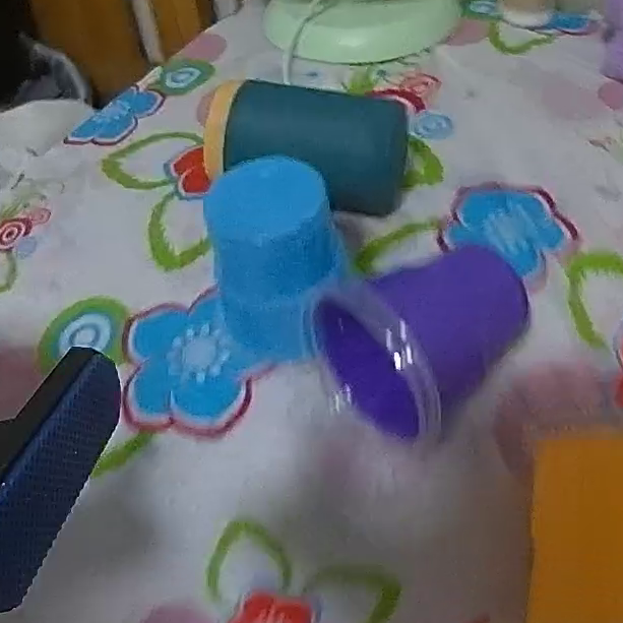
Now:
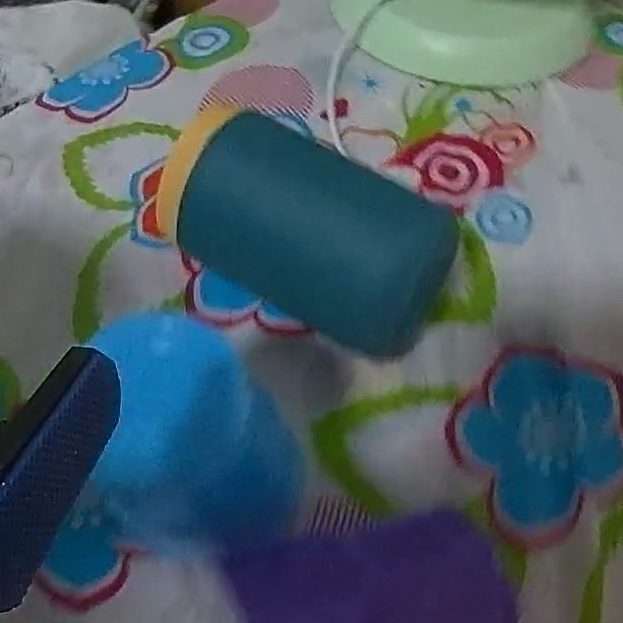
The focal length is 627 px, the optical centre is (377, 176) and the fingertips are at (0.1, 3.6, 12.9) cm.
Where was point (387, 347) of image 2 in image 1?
[383, 204]
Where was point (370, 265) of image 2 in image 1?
[360, 149]
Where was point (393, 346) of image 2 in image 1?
[387, 203]
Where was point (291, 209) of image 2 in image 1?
[300, 123]
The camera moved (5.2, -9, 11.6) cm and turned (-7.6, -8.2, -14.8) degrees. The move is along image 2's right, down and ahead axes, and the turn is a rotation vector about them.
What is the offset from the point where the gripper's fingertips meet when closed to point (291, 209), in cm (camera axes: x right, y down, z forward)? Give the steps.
In image 1: (300, 123)
Lens distortion: small
Corrected for the turn = (300, 123) rotated by (7.6, 8.2, 14.8) degrees = (416, 32)
Disparity in y = 32 - 209 = -177 px
Pixels from centre = 32 - 176 = -144 px
Depth = (focal length × move down - pixels from centre × move ahead) / disparity = (627 × (-9) - (-144) × 11.6) / (-177) = (-5643 - (-1670.4)) / (-177) = -3972.6 / (-177) = 22.4 cm
Right of the camera = (x - centre x) × depth / focal length = (291 - 377) × 22.4 / 627 = -3.1 cm
Down from the camera = (y - centre y) × depth / focal length = (209 - 176) × 22.4 / 627 = 1.2 cm
From the fingertips = (right, down, depth) - fingertips = (-3.1, 1.2, 22.4) - (0.1, 3.6, 12.9) = (-3.2, -2.4, 9.5) cm
Between the fingers? no
